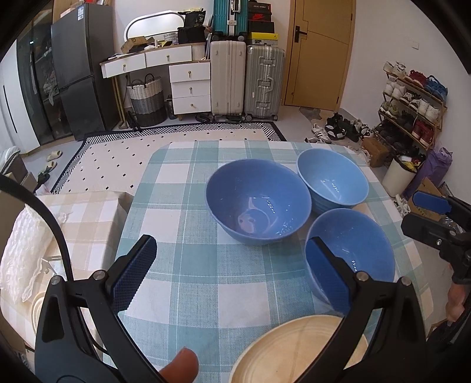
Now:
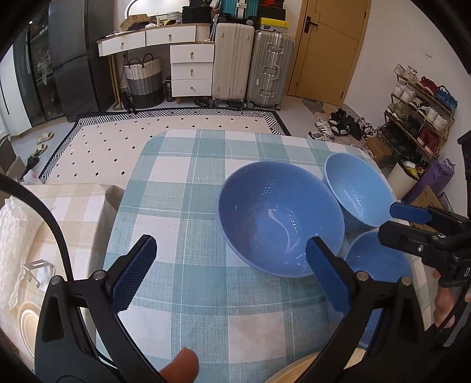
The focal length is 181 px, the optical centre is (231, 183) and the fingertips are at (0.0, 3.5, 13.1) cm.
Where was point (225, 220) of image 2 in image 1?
[214, 208]
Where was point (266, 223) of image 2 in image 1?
[248, 208]
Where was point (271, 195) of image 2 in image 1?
[250, 186]
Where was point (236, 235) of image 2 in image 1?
[225, 219]
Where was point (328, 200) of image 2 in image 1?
[298, 186]
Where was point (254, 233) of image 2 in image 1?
[239, 217]
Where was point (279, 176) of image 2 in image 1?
[255, 170]
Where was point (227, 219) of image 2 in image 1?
[216, 208]
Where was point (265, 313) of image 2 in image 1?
[251, 282]
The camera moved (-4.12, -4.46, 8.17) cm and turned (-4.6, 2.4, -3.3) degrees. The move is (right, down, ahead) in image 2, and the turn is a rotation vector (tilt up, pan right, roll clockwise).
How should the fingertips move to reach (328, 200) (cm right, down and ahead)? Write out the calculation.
In image 1: (298, 186)
Lens distortion: too large to triangulate
Depth ~ 27.0 cm
Right of the camera ~ 16.3 cm
Down from the camera ~ 2.8 cm
From the fingertips = (right, down, depth) - fingertips = (16.3, 2.8, 27.0) - (0.0, 3.5, 13.1) = (16.3, -0.7, 13.9) cm
Would closing now pinch that exact spot? no
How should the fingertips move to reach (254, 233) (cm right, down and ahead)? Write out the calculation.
In image 1: (239, 217)
Lens distortion: small
With the camera's turn undone = (239, 217) rotated by (4.6, -2.4, 3.3) degrees = (230, 202)
Disparity in y = 202 - 233 = -31 px
Pixels from centre = 202 - 183 = 19 px
Depth = (focal length * move down - pixels from centre * move ahead) / disparity = (181 * (-4.46) - 19 * 8.17) / (-31) = (-807.26 - 155.23) / (-31) = -962.49 / (-31) = 31.0 cm
Right of the camera ~ 4.2 cm
Down from the camera ~ 8.9 cm
From the fingertips = (right, down, depth) - fingertips = (4.2, 8.9, 31.0) - (0.0, 3.5, 13.1) = (4.2, 5.4, 17.9) cm
Would closing now pinch that exact spot? no
